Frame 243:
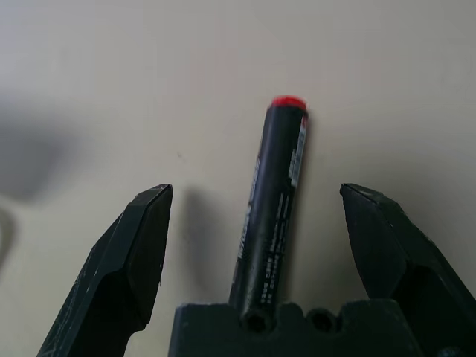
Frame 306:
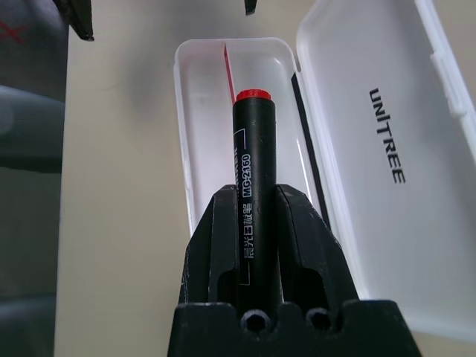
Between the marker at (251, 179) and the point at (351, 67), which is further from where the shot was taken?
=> the point at (351, 67)
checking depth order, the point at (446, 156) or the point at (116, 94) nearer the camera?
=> the point at (446, 156)
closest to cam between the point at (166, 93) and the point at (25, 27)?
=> the point at (166, 93)
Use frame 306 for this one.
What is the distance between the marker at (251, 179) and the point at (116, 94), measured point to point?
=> approximately 138 mm
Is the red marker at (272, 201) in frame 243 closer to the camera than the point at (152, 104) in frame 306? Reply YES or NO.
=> YES
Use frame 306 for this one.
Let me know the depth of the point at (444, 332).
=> approximately 125 mm
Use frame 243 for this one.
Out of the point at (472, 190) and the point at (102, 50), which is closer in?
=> the point at (472, 190)
